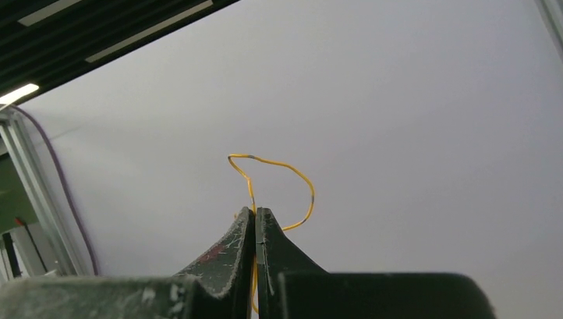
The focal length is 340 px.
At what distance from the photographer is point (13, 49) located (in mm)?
2119

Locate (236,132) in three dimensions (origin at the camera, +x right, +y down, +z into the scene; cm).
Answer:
(-8.7, -5.1, 64.7)

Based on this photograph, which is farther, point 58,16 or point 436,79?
point 58,16

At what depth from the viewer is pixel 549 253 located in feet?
2.086

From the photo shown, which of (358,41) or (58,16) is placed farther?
(58,16)

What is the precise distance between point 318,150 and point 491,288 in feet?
1.381

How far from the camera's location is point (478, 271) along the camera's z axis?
639 millimetres

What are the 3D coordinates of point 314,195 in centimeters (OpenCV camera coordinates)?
(6.2, 6.8, 64.3)

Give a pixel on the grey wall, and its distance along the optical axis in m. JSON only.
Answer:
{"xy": [420, 94], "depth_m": 0.637}

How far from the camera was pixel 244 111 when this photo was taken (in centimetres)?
64.6

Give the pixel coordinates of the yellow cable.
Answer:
(278,164)

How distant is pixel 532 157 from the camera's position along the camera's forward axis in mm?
635

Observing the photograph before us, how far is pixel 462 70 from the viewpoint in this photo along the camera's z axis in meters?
0.635

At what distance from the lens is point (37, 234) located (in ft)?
7.868

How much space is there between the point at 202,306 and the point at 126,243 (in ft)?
2.307

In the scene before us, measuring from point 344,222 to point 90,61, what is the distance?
108.35 inches

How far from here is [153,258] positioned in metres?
0.650

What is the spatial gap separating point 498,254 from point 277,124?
18.93 inches

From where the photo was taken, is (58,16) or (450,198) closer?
(450,198)
